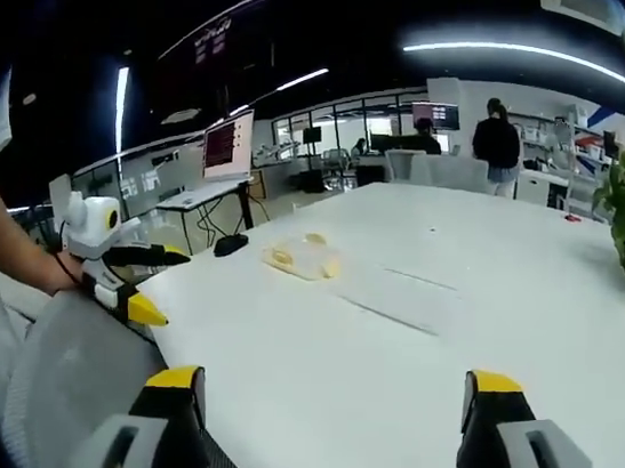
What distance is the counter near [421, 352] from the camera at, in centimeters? 22.3 cm.
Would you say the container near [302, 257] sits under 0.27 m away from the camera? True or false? False.
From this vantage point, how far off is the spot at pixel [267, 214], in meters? 3.927 m.
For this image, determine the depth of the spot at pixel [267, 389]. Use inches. 8.2 in.
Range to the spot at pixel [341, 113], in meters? 5.311 m.
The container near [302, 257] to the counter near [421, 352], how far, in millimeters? 310 mm.
